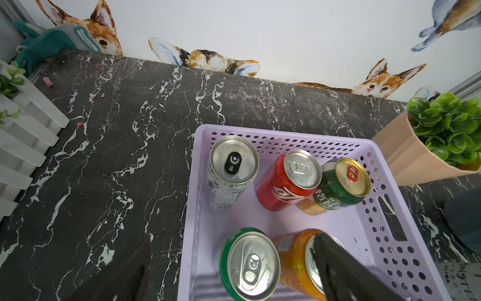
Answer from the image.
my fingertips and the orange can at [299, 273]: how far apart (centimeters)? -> Around 13cm.
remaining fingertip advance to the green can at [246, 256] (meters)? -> Around 0.04m.
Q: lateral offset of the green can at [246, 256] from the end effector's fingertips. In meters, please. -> 0.01m to the right.
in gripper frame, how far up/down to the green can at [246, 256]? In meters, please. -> 0.08m down.
